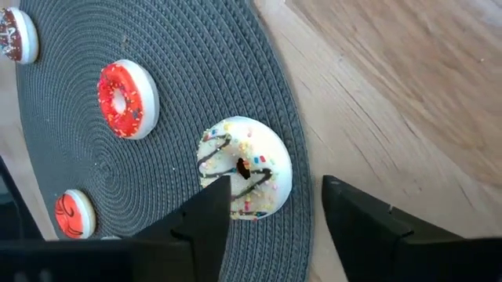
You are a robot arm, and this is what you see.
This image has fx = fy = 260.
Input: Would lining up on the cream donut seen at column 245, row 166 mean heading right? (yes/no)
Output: no
